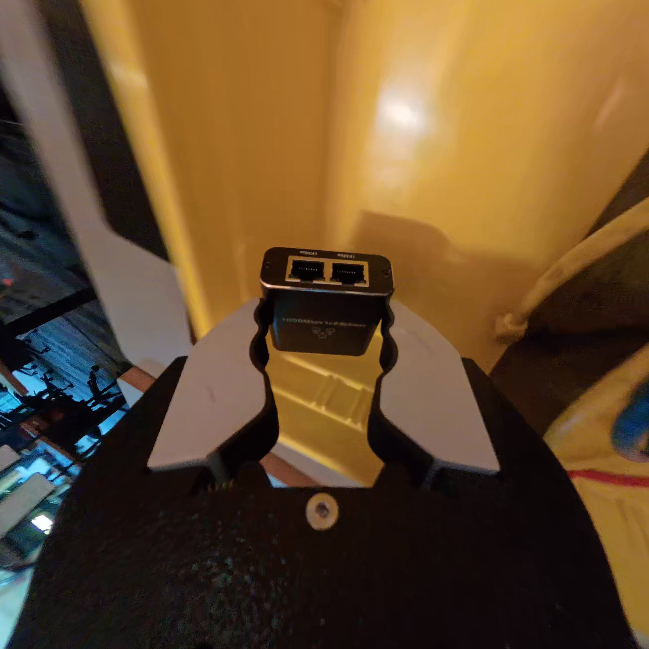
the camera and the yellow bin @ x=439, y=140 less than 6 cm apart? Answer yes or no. no
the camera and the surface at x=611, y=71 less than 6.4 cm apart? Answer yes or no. no
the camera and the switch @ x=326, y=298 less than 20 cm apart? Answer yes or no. yes
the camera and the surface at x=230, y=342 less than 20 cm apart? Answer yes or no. yes
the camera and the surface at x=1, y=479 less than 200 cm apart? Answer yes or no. no
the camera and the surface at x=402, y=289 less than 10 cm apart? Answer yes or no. no
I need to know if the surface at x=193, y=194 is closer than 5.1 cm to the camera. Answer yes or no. no
